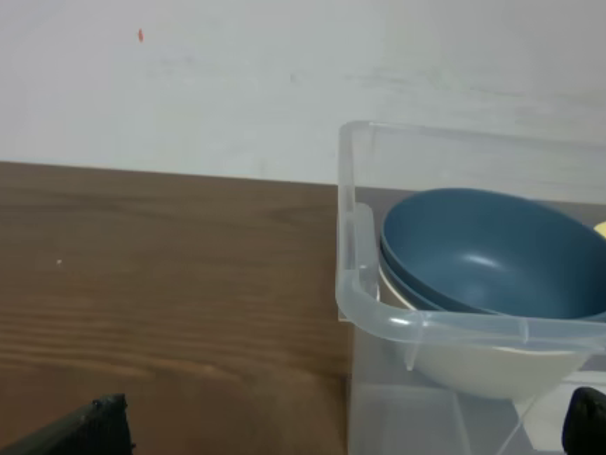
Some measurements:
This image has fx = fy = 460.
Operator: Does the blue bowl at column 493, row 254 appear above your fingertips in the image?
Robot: yes
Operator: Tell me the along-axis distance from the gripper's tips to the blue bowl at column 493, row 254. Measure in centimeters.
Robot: 26.7 centimeters
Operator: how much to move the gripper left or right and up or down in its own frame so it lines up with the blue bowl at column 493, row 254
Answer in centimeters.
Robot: right by 12.9 centimeters and down by 9.5 centimeters
